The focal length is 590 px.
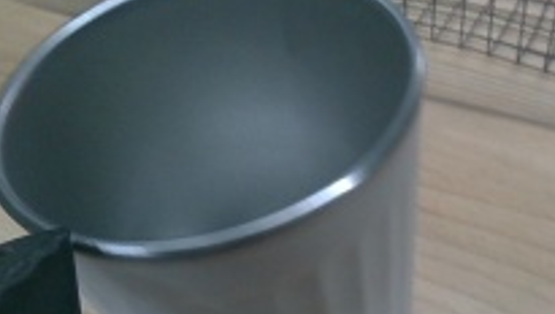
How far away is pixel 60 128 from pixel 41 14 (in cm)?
25.2

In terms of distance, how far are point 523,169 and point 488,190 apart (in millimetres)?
18

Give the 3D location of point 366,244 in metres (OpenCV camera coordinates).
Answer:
(0.018, 0.017, 0.114)

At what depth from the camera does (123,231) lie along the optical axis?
0.158m

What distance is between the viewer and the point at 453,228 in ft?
0.673

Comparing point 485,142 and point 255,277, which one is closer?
point 255,277

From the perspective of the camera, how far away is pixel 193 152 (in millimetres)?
172

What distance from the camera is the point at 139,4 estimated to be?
0.151m

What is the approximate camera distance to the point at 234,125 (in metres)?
0.172

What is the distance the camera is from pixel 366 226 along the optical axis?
0.110 metres

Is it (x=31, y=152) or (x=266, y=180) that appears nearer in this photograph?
(x=31, y=152)

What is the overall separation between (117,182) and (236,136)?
0.119 feet

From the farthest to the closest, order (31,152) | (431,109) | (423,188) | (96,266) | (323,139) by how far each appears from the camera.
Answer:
(431,109), (423,188), (323,139), (31,152), (96,266)

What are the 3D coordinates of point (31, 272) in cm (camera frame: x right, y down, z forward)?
(-3.0, 1.4, 7.3)

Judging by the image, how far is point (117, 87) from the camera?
0.508 feet

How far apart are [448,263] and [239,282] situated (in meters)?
0.114

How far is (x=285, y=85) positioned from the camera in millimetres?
164
